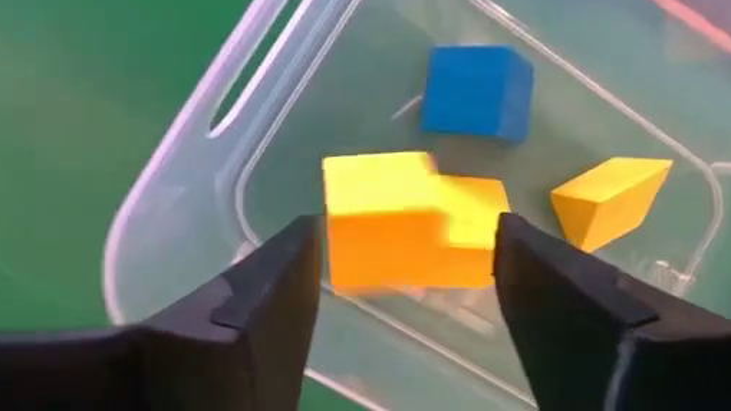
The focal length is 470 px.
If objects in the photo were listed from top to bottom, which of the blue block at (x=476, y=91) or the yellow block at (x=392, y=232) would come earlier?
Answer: the blue block
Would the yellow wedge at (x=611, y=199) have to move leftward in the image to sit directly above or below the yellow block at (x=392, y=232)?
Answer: yes
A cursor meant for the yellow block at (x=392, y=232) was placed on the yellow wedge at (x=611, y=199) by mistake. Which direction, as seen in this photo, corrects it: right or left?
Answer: left
